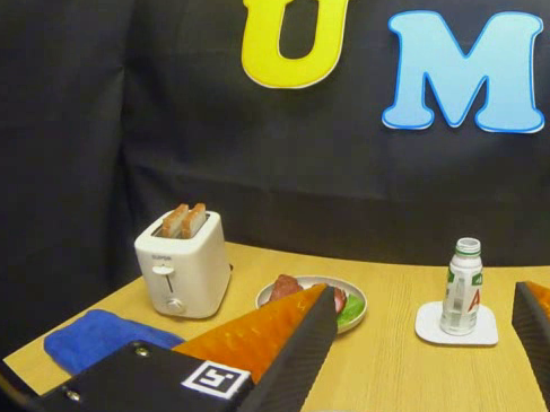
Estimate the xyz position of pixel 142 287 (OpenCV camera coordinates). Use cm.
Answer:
(-32.3, 21.7, 80.3)

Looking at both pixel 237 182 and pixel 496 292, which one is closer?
pixel 496 292

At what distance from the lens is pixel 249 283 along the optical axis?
2.696ft

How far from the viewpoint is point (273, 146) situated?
0.903 metres

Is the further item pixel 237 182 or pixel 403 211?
pixel 237 182

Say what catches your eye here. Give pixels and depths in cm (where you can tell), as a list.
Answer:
- wooden table (480, 400): 38.4 cm
- blue cloth (96, 338)
- small bottle (464, 287): 49.2 cm
- white toaster (184, 266): 63.1 cm

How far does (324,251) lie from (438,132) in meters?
0.438

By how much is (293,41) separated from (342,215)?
49.0 centimetres

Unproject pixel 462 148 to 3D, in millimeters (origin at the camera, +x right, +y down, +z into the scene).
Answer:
(390, -136, 695)

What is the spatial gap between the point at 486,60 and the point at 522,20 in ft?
0.445

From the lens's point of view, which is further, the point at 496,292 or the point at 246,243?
the point at 246,243

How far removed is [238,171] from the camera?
3.192 feet

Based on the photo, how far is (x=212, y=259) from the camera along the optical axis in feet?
2.341

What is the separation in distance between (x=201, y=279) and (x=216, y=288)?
71 mm

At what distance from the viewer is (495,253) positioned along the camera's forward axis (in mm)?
733

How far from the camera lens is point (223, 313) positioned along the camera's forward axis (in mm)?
704

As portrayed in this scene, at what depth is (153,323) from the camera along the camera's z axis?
2.180ft

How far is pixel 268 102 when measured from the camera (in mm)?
877
